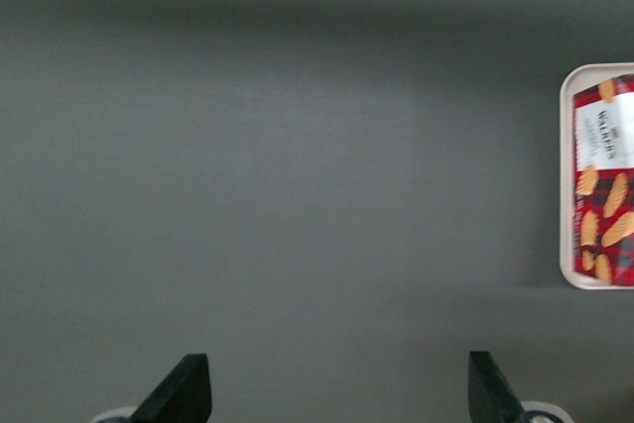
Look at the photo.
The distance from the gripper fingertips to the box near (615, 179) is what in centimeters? 41.0 centimetres.
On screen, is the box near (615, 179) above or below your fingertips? Above.
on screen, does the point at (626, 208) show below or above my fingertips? Above.
